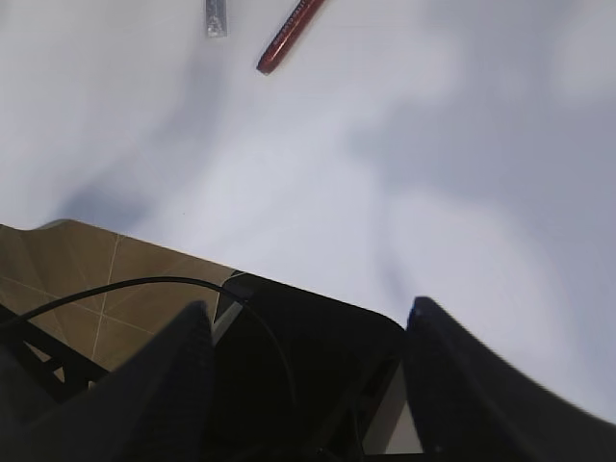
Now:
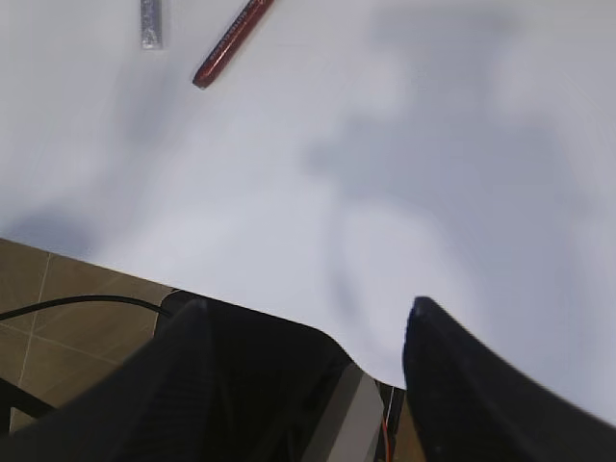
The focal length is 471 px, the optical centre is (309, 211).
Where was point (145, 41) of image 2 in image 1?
[211, 29]
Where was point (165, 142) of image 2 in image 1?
[230, 130]
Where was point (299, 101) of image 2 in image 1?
[364, 84]
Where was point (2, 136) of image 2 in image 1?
[77, 126]
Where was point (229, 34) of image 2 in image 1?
[292, 17]
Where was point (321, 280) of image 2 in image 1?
[388, 267]
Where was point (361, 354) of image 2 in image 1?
hidden
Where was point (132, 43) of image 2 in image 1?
[197, 32]
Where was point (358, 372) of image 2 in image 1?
hidden
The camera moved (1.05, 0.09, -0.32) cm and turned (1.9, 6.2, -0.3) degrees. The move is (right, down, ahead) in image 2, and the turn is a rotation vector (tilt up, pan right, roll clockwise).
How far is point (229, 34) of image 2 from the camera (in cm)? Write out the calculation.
In image 1: (292, 17)
Lens distortion: small
Without the rotation = (292, 17) rotated by (-1.9, -6.2, 0.3) degrees = (242, 33)
Shift in x = 242 − 229 = 13 px
Pixels from centre = 242 − 309 = -67 px
Depth = (focal length × move right − pixels from centre × move ahead) / shift = (471 × 1.05 − (-67) × (-0.32)) / 13 = (494.55 − 21.44) / 13 = 473.11 / 13 = 36.4 cm
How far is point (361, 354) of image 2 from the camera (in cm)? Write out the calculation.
In image 1: hidden, so can't triangulate
Depth ≈ 35.1 cm
